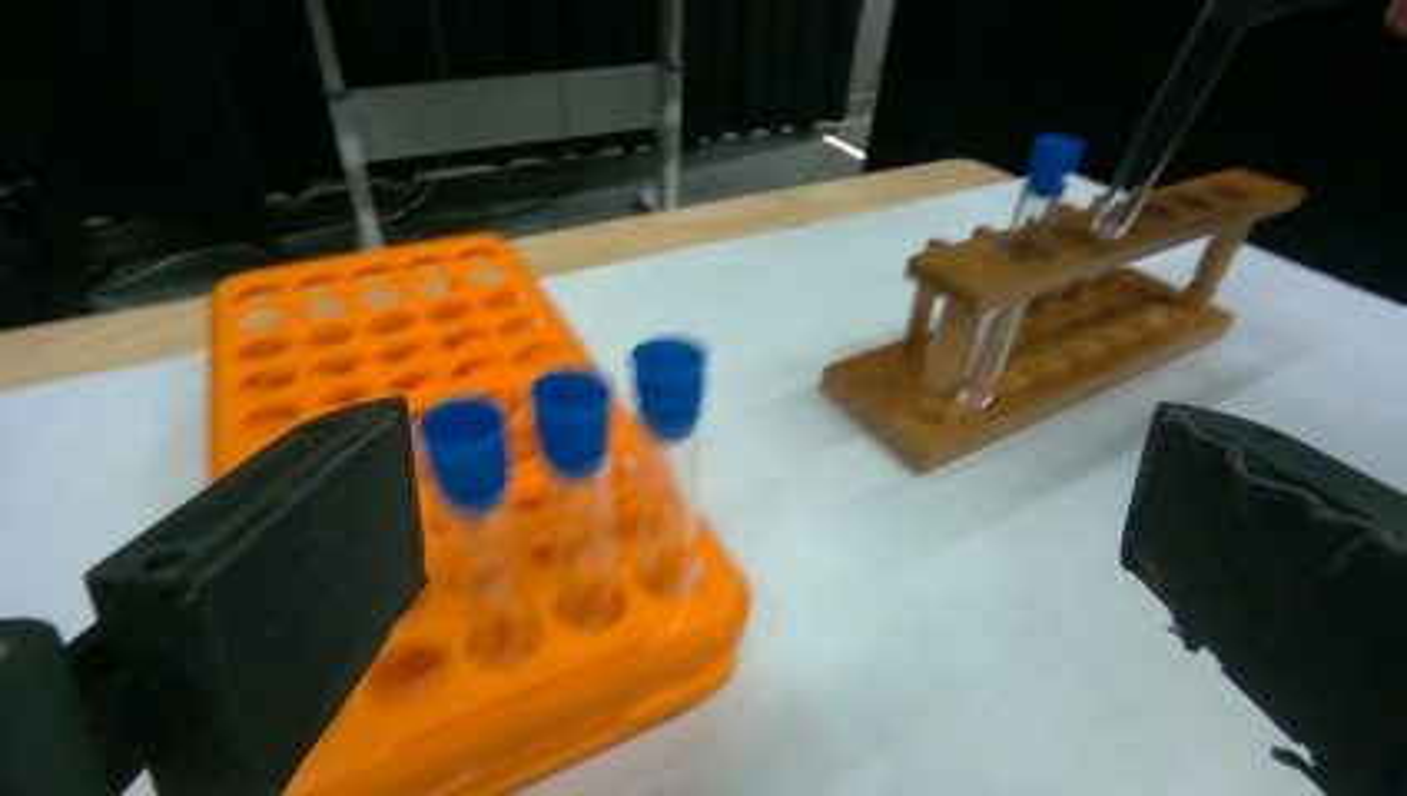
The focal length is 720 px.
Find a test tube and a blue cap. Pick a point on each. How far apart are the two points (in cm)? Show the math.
Test tube: pixel (462, 426), depth ≈ 13.4 cm
Blue cap: pixel (665, 356), depth ≈ 15.4 cm
Difference across the image ≈ 3.9 cm
Depth difference = 15.4 − 13.4 = 2.0 cm
Distance = √(difference across the image² + depth difference²) = √(3.9² + 2.0²) = 4.4 cm
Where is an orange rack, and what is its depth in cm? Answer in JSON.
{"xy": [423, 323], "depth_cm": 28.2}
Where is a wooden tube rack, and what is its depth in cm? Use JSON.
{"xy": [1110, 323], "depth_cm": 37.9}
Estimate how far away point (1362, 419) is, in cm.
34.9
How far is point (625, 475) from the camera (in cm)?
22.3
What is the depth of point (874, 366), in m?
0.333
